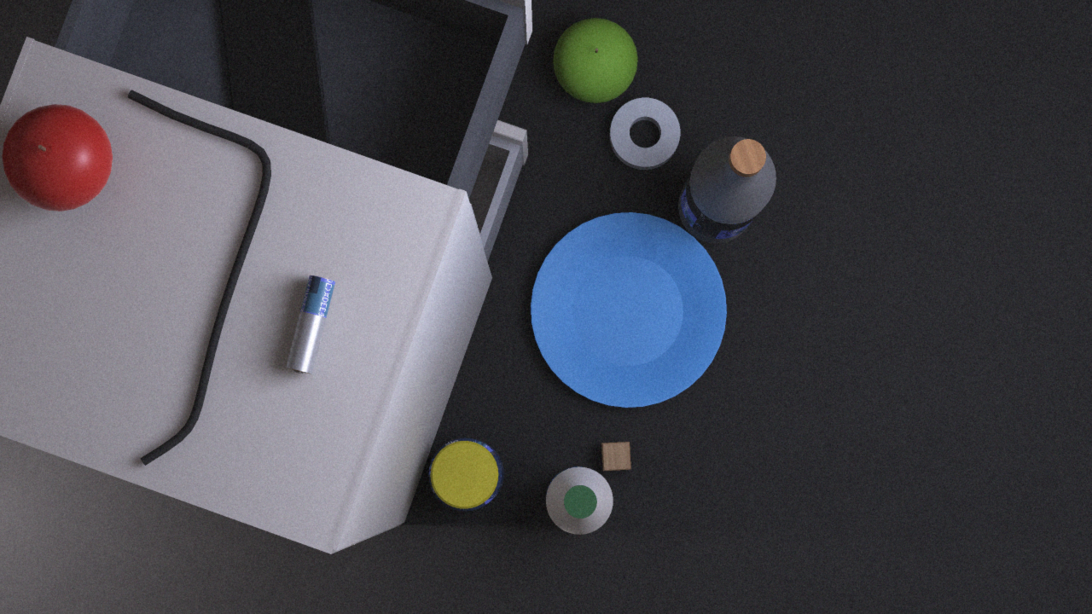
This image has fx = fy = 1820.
Give the depth of point (669, 384) relative to the camera. Tell me briefly. Answer: The distance between the lens and point (669, 384) is 181 centimeters.
What depth would a depth sensor at the camera report for point (172, 457)? Tell me briefly. Answer: The depth at point (172, 457) is 124 centimeters.
What depth would a depth sensor at the camera report for the cube at (616, 456)? Answer in a sentence. Answer: The photo places the cube at (616, 456) at a depth of 180 centimeters.
Let me check the distance from the cube at (616, 456) to the bottle at (726, 189). Answer in a sentence. Answer: The Euclidean distance from the cube at (616, 456) to the bottle at (726, 189) measures 32 centimeters.
Is the bottle at (726, 189) nearer to the camera than point (299, 116), or the other way round? Answer in a sentence. Answer: When point (299, 116) and the bottle at (726, 189) are compared by distance to the camera, the closer is point (299, 116).
Between point (478, 613) and point (535, 298), how far is it? Tell me briefly. Answer: Going straight from point (535, 298) to point (478, 613) covers 32 centimeters.
